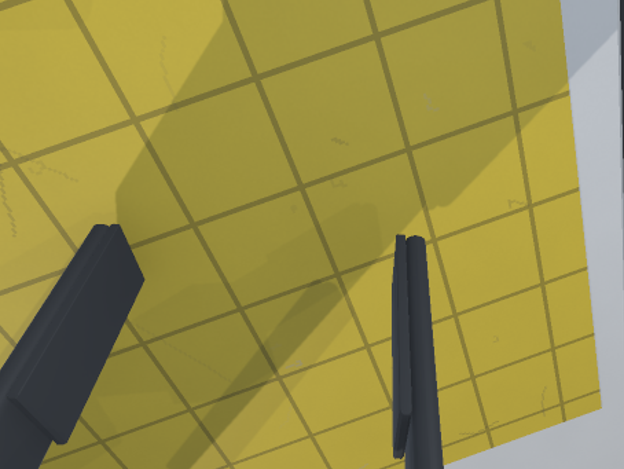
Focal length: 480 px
pixel 101,17 forward offset from the fingertips along the tool axis (millimeters): 19
lateral correction for pixel 101,17: left
